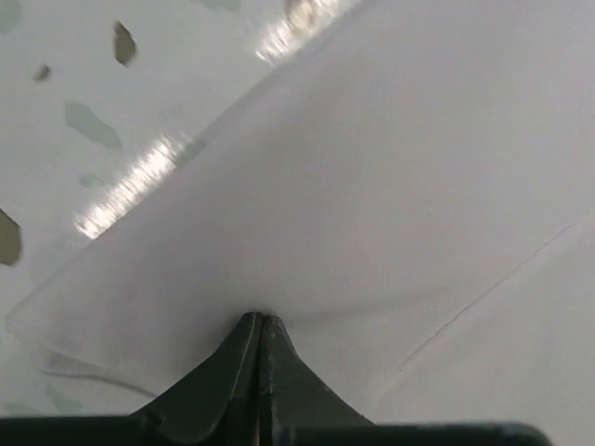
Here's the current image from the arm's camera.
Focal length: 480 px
How much distance separates the camera from the spot at pixel [305, 407], in centimetres? Roughly is fine. Don't use digits. Answer: Eight centimetres.
Camera-to-spot at pixel [512, 63] range, in centimetres? Roughly is fine. Don't use digits. Answer: Fourteen centimetres.
Please report the distance between the lens and the spot at pixel [222, 127]. Give it in centimetres. Roughly is fine. Don't use digits. Answer: Thirteen centimetres.
What's the straight distance from the spot at pixel [96, 183] over to the spot at pixel [512, 63], in centimetres? Roughly is fine. Don't use digits. Answer: Twelve centimetres.
Estimate the distance between the camera and the spot at pixel [348, 127]. Give it in centimetres. Roughly is fine. Don't use digits. Answer: Fourteen centimetres.
